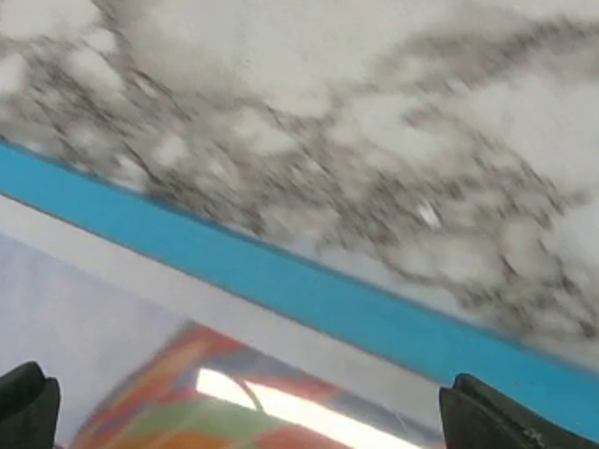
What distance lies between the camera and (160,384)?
28.1cm

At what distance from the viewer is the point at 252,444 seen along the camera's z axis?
0.872 feet

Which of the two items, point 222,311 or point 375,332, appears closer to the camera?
point 375,332

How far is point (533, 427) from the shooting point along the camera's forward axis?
10.6 cm

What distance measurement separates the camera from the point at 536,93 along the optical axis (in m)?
0.246

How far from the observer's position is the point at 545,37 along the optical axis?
0.807ft

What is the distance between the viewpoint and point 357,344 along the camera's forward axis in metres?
0.250

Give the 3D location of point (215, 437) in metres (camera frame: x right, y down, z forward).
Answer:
(-0.034, 0.087, 0.272)

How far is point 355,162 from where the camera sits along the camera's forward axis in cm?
26.7

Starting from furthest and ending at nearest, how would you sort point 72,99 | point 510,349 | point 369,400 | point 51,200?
1. point 72,99
2. point 51,200
3. point 369,400
4. point 510,349

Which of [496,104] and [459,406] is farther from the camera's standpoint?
[496,104]

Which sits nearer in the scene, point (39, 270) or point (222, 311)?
point (222, 311)

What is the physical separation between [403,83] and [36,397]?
18.0cm

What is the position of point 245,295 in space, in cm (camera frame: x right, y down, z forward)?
(-2.1, 2.8, 26.4)

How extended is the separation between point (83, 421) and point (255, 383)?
8.8 cm

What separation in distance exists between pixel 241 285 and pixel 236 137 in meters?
0.062

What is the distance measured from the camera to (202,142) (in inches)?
11.43

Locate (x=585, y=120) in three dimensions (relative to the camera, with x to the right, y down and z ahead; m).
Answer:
(0.096, -0.035, 0.240)

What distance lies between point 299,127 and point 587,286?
121 mm

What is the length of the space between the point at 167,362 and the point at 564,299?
155 millimetres

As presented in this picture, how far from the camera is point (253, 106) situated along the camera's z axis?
0.929ft

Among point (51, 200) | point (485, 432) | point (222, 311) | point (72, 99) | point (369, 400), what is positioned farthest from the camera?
point (72, 99)

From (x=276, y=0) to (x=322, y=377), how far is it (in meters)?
0.149
